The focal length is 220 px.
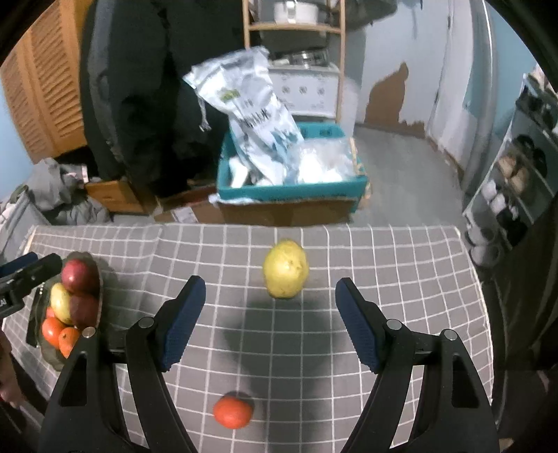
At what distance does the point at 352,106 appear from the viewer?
34.15 inches

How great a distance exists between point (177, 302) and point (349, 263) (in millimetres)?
284

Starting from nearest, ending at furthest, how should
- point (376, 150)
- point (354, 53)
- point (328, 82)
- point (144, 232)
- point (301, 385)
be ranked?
1. point (301, 385)
2. point (144, 232)
3. point (328, 82)
4. point (354, 53)
5. point (376, 150)

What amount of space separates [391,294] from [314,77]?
0.593m

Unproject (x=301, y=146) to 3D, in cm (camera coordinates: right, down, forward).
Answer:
(7.3, -18.4, 47.7)

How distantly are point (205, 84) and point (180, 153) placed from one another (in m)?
0.274

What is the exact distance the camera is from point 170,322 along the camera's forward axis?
7.1 centimetres

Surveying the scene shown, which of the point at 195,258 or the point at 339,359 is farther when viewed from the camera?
the point at 195,258

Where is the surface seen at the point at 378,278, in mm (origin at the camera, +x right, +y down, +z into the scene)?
(171, 83, 300)

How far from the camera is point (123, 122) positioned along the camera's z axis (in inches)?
15.44

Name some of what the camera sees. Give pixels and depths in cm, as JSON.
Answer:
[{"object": "pear", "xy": [286, 268], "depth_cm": 25.9}, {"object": "checked cloth", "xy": [401, 265], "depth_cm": 30.4}]

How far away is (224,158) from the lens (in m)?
0.531

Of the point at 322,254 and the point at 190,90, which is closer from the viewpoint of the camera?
the point at 322,254

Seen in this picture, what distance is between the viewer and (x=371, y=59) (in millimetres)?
971

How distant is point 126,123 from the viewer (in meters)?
0.397

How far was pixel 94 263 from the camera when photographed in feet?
0.926

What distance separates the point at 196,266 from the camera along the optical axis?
12.56 inches

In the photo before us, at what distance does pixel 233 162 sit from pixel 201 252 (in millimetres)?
306
